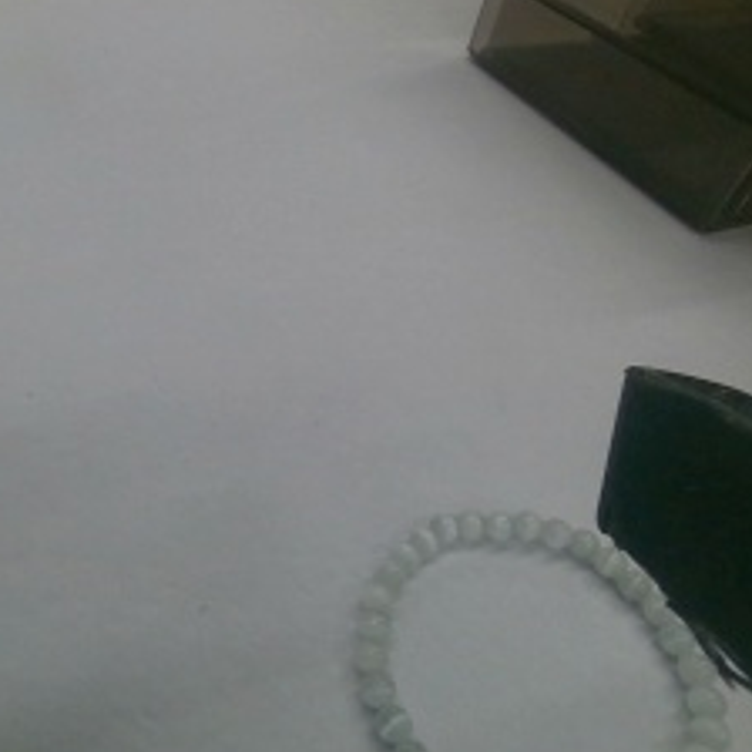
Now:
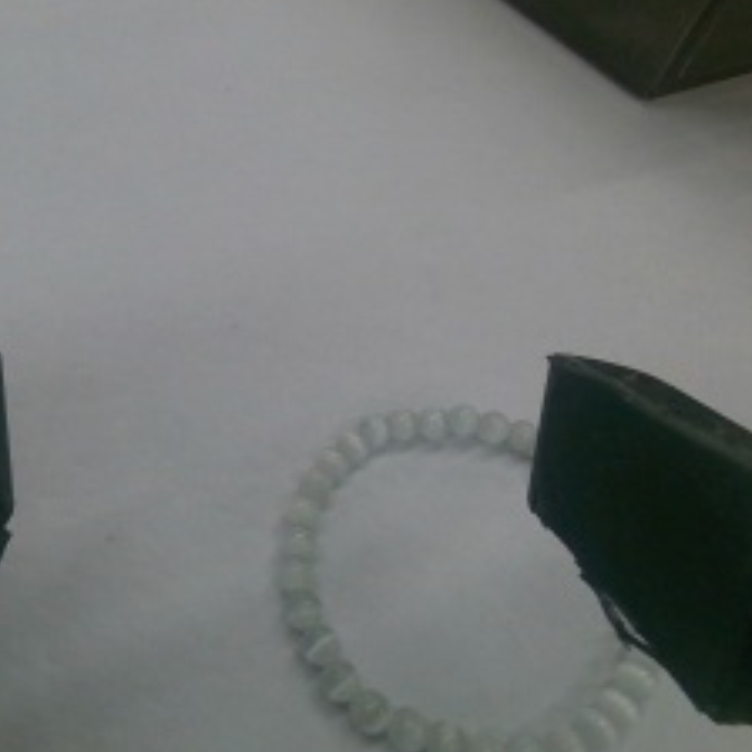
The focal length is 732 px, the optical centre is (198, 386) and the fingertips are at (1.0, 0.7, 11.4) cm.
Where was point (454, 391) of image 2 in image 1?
[520, 497]
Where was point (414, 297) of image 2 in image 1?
[483, 406]
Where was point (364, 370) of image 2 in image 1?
[435, 472]
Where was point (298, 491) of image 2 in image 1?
[374, 579]
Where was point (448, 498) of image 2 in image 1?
[513, 597]
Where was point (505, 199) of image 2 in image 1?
[569, 321]
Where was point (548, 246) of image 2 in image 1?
[610, 367]
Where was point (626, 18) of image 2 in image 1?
[684, 158]
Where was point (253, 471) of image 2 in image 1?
[331, 557]
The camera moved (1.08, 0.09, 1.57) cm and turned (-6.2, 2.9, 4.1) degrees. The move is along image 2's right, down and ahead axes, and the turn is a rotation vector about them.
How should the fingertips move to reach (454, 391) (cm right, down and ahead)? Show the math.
Same point in image 1: (520, 497)
Lens distortion: small
Corrected for the turn = (520, 497) rotated by (6.2, -2.9, -4.1) degrees = (478, 394)
Shift in x = 478 - 454 = 24 px
Pixels from centre = 478 - 198 = 280 px
Depth = (focal length × move right - pixels from centre × move ahead) / shift = (732 × 1.08 - 280 × 1.57) / 24 = (790.56 - 439.6) / 24 = 350.96 / 24 = 14.6 cm
Right of the camera = (x - centre x) × depth / focal length = (454 - 198) × 14.6 / 732 = 5.1 cm
Down from the camera = (y - centre y) × depth / focal length = (391 - 386) × 14.6 / 732 = 0.1 cm
Offset = (right, down, depth) - fingertips = (5.1, 0.1, 14.6) - (1.0, 0.7, 11.4) = (4.1, -0.6, 3.2) cm
Between the fingers? no
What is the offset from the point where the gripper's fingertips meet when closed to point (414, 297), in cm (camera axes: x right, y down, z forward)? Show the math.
Same point in image 1: (483, 406)
Lens distortion: small
Corrected for the turn = (483, 406) rotated by (6.2, -2.9, -4.1) degrees = (440, 308)
Shift in x = 440 - 414 = 26 px
Pixels from centre = 440 - 198 = 242 px
Depth = (focal length × move right - pixels from centre × move ahead) / shift = (732 × 1.08 - 242 × 1.57) / 26 = (790.56 - 379.94) / 26 = 410.62 / 26 = 15.8 cm
Right of the camera = (x - centre x) × depth / focal length = (414 - 198) × 15.8 / 732 = 4.7 cm
Down from the camera = (y - centre y) × depth / focal length = (297 - 386) × 15.8 / 732 = -1.9 cm
Offset = (right, down, depth) - fingertips = (4.7, -1.9, 15.8) - (1.0, 0.7, 11.4) = (3.7, -2.6, 4.4) cm
Between the fingers? no
